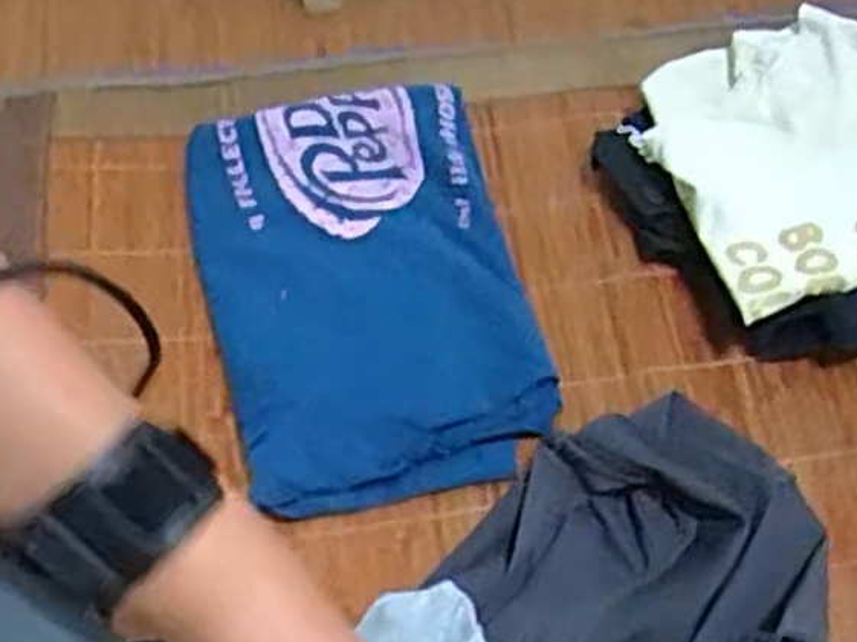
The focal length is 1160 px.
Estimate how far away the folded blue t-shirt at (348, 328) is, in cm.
70.8
